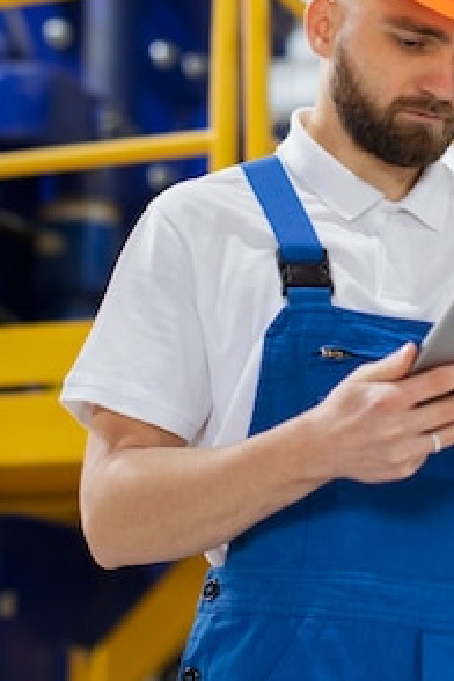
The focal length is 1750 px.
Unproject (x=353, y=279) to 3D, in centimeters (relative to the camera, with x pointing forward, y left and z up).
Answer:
(212, -15, 7)

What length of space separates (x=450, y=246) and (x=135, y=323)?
1.40 ft

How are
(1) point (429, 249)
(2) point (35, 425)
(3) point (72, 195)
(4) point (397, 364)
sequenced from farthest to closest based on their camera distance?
(3) point (72, 195)
(2) point (35, 425)
(1) point (429, 249)
(4) point (397, 364)

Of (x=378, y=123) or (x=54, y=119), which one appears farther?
(x=54, y=119)

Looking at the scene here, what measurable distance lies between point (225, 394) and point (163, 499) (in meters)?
0.19

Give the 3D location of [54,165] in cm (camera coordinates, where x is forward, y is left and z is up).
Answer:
(393, 39, 39)

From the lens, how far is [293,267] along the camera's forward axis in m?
2.07

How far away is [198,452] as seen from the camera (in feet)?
6.48

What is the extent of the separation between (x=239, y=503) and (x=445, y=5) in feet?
2.20

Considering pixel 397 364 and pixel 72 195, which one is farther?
pixel 72 195

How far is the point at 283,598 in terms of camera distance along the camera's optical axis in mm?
1986

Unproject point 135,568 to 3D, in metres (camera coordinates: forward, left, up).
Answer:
(4.59, 0.23, -0.59)

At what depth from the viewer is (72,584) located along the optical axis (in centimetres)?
446

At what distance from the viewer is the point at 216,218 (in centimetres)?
215

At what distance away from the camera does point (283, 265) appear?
2.07 m

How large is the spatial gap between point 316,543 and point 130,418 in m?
0.27

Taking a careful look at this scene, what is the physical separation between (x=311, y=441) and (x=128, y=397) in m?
0.29

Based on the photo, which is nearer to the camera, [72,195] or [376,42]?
[376,42]

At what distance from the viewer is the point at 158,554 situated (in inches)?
81.0

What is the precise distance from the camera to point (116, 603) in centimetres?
465

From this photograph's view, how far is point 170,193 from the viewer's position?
2192 mm

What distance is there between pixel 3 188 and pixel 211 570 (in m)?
2.70

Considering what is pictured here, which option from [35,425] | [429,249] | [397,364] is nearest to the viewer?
[397,364]
